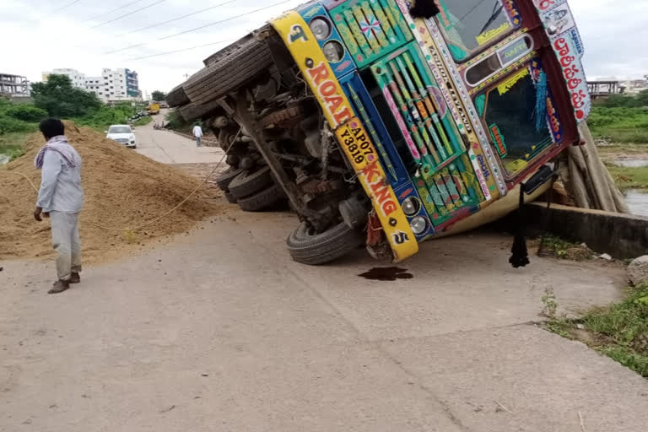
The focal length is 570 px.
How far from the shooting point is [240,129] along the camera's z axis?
7453 mm

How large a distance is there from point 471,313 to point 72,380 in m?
2.77

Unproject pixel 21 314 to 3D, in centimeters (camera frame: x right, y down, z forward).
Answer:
(-233, 76, 437)

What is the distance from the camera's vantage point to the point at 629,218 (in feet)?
18.7

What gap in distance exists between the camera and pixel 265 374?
10.9ft

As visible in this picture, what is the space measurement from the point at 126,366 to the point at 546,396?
2.41 metres

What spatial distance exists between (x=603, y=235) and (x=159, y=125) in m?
50.4

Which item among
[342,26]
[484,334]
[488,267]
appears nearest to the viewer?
[484,334]

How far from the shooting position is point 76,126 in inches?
420

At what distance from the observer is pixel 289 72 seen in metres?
5.33

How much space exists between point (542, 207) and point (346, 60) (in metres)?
3.53

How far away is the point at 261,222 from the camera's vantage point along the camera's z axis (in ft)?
27.0

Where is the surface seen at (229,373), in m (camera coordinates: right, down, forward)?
(-0.55, 0.92, 3.32)

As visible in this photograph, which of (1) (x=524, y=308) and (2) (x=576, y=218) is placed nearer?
(1) (x=524, y=308)

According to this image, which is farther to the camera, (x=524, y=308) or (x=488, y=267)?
(x=488, y=267)

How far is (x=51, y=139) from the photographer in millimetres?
5117

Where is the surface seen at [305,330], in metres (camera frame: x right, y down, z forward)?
(-0.13, 0.81, 4.01)

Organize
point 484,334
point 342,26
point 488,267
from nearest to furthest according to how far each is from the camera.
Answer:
point 484,334, point 342,26, point 488,267

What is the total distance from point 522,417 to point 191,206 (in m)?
6.46

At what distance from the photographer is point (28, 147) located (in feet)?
38.3

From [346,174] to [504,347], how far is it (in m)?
2.43

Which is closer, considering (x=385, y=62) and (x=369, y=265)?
(x=385, y=62)

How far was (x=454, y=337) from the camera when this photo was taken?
12.5ft
